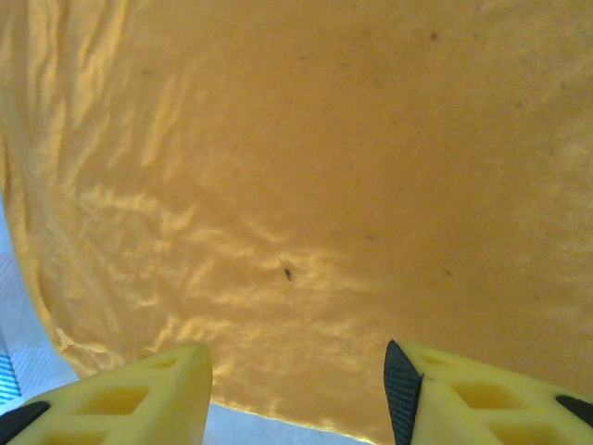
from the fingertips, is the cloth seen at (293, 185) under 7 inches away Yes.
